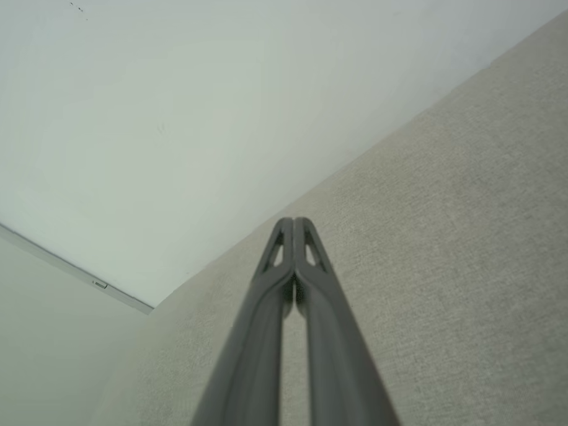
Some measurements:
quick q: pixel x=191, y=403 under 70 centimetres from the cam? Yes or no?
Yes
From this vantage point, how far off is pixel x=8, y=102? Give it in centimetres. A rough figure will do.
70
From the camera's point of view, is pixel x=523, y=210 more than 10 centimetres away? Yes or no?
Yes
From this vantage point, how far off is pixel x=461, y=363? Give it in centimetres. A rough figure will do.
18
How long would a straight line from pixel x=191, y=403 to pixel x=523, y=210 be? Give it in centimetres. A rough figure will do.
38
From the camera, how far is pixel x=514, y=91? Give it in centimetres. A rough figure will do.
29
